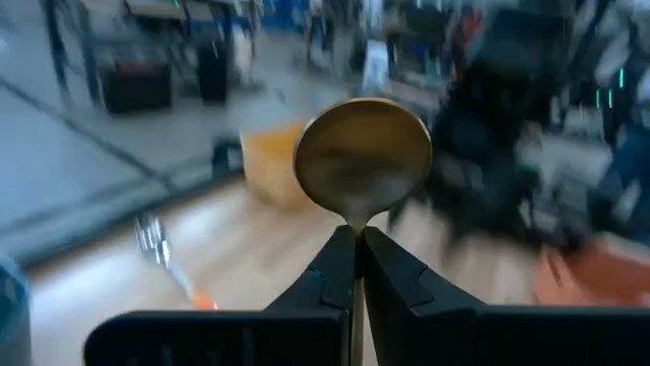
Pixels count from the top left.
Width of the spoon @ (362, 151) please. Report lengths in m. 0.040 meters
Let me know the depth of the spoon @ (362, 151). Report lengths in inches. 4.3 inches
